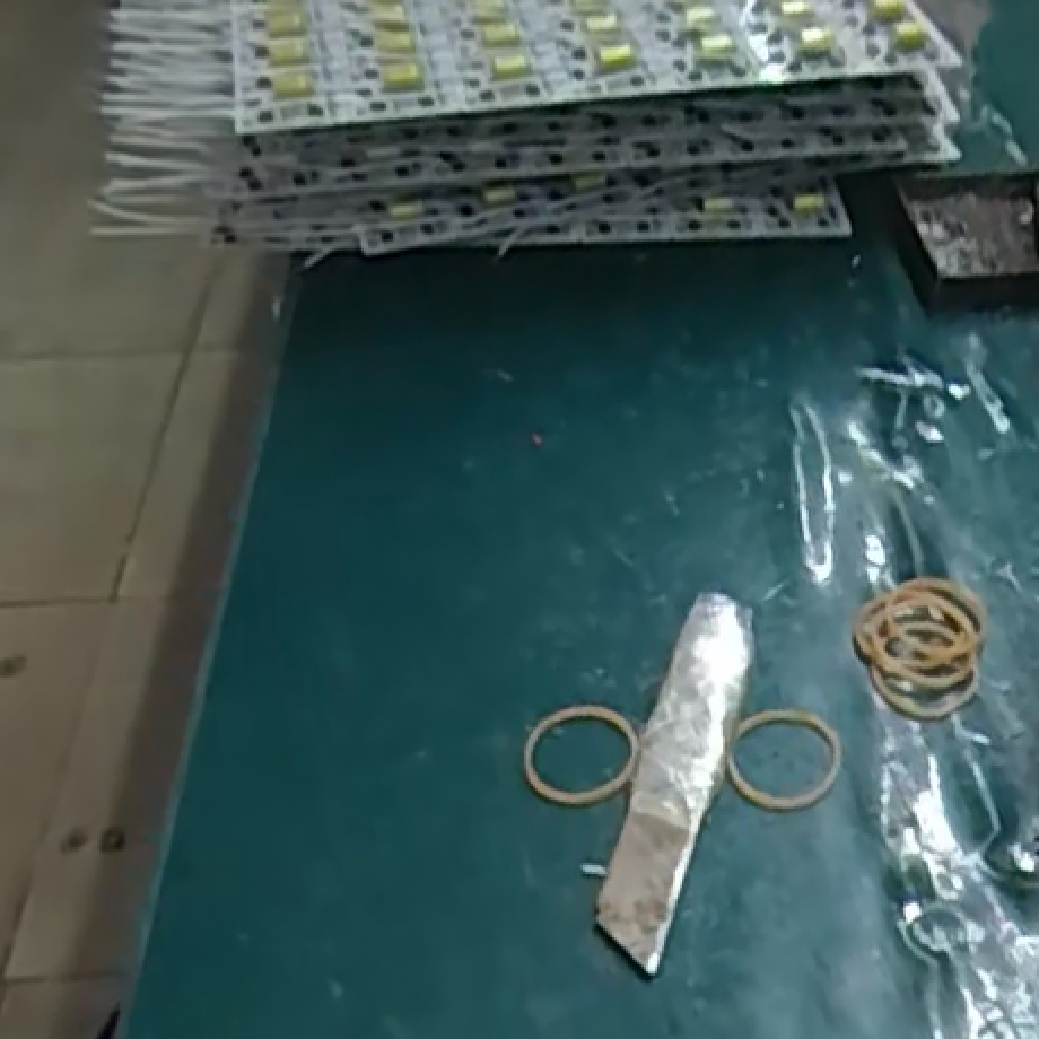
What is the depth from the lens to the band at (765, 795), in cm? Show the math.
Edge pixels: (724, 760), (842, 760)
Actual span across the line of sight ≈ 3.0 cm
Span in the image = 842 − 724 = 118 px
Focal length ≈ 1340 px
Depth = focal length × actual span ÷ span in the image = 1340 × 3.0 ÷ 118 = 34.1 cm
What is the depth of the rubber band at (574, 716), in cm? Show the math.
Edge pixels: (522, 753), (639, 753)
Actual span across the line of sight ≈ 3.0 cm
Span in the image = 639 − 522 = 117 px
Depth = focal length × actual span ÷ span in the image = 1340 × 3.0 ÷ 117 = 34.4 cm
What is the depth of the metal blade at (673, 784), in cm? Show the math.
Edge pixels: (726, 596), (627, 956)
Actual span across the line of sight ≈ 9.4 cm
Span in the image = √((726 − 627)² + (956 − 596)²) = 373 px
Depth = focal length × actual span ÷ span in the image = 1340 × 9.4 ÷ 373 = 33.8 cm
